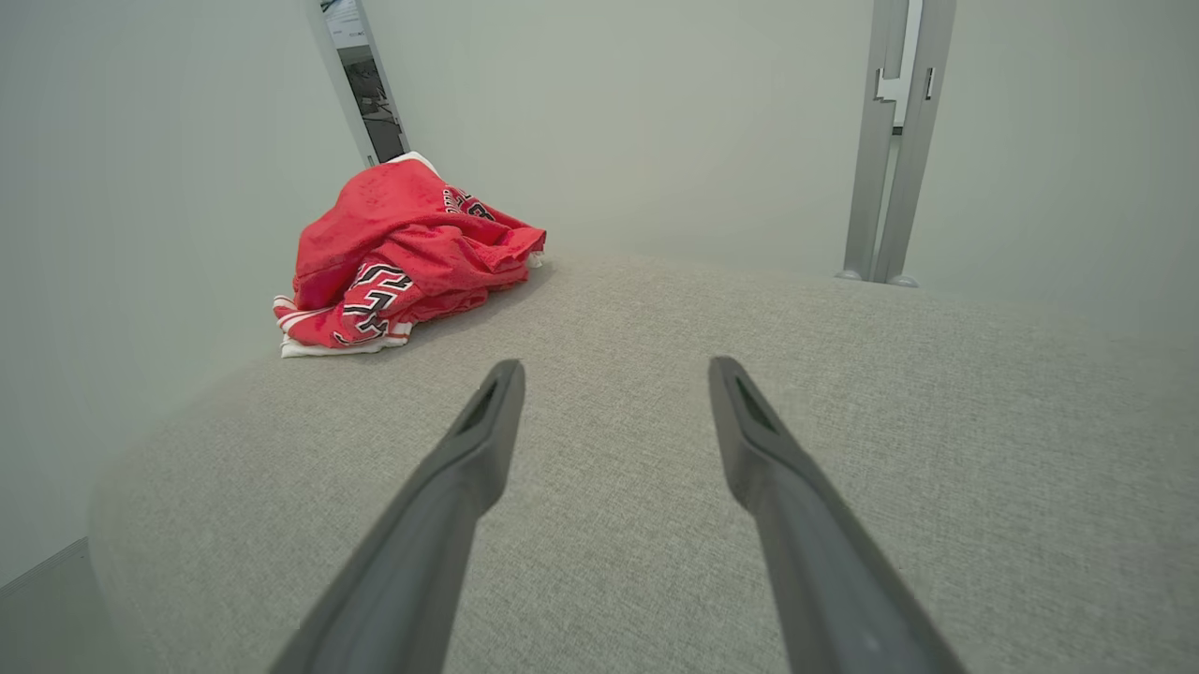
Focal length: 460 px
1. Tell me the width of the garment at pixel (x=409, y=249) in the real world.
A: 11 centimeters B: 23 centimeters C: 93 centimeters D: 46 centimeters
B: 23 centimeters
